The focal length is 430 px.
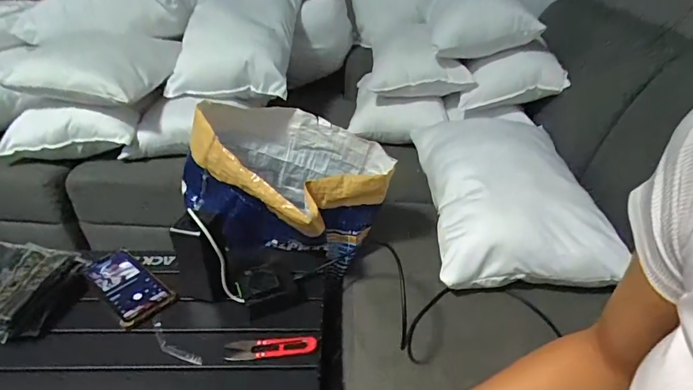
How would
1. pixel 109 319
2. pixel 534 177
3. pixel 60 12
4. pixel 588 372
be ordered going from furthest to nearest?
pixel 60 12 → pixel 534 177 → pixel 109 319 → pixel 588 372

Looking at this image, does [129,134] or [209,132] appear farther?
[129,134]

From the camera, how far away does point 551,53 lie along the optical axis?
39.95 inches

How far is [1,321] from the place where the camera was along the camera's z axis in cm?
54.2

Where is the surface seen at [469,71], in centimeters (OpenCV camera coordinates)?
(30.0, -30.1, 104.3)

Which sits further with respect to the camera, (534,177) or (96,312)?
(534,177)

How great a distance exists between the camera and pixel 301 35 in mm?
1259

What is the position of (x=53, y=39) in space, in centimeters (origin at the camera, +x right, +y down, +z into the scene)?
(-82.5, -43.8, 120.1)

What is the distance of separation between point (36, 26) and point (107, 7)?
26.7 centimetres

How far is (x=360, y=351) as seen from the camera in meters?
0.607

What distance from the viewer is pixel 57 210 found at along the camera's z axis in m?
1.154

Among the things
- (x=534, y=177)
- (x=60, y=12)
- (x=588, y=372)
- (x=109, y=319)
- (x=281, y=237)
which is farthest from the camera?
(x=60, y=12)

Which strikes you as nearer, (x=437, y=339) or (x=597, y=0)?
(x=437, y=339)

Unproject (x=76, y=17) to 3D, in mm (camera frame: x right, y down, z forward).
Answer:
(-723, -474, 1143)

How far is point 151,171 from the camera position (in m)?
1.081

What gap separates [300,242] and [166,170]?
0.565 meters

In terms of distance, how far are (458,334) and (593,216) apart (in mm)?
323

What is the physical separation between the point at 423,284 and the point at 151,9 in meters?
0.971

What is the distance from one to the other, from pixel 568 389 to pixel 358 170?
50.8 centimetres

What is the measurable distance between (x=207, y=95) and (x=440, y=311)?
785 millimetres

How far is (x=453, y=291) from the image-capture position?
69.6 centimetres

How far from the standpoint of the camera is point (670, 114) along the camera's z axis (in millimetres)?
838

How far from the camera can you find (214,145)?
0.633 meters
